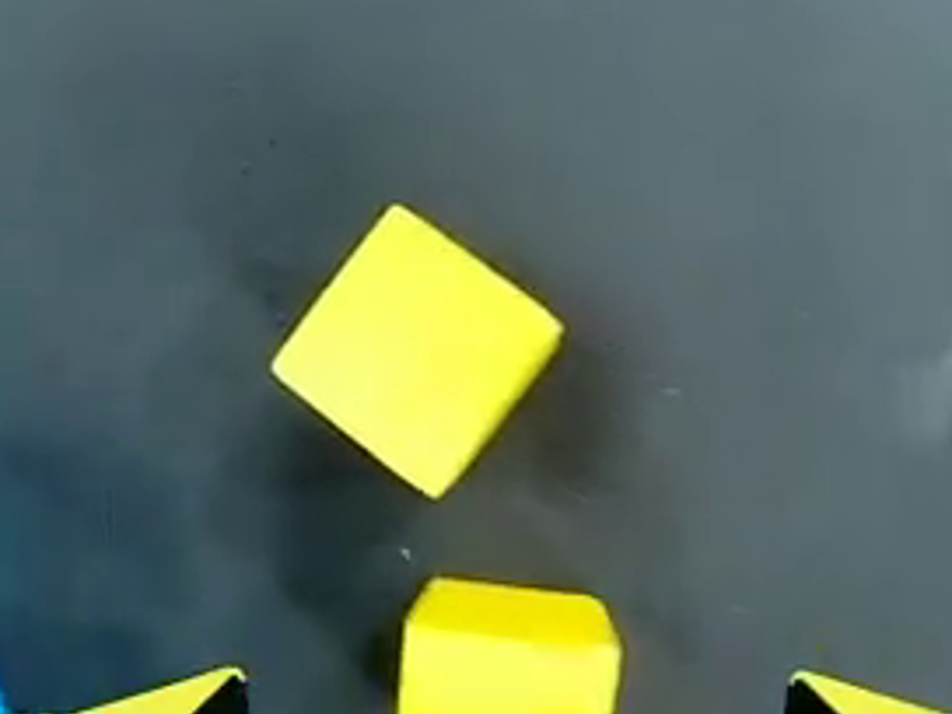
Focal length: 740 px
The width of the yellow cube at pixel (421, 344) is 3.0 cm.
